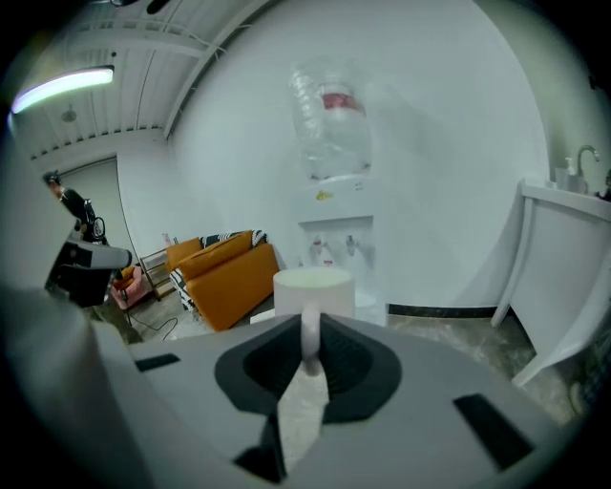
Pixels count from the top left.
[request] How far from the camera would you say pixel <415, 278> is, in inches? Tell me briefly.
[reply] The estimated depth of pixel <415, 278> from the camera is 27.1 inches.
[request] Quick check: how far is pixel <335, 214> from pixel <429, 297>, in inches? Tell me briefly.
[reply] The vector from pixel <335, 214> to pixel <429, 297> has a length of 31.2 inches.
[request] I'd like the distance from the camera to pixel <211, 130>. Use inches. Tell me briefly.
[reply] Looking through the camera, pixel <211, 130> is about 44.5 inches away.
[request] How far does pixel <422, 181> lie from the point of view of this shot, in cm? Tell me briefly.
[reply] In camera coordinates, pixel <422, 181> has a depth of 53.0 centimeters.
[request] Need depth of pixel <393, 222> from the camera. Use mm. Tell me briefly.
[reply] Pixel <393, 222> appears at a camera distance of 660 millimeters.
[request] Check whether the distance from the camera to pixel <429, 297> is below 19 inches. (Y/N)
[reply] N
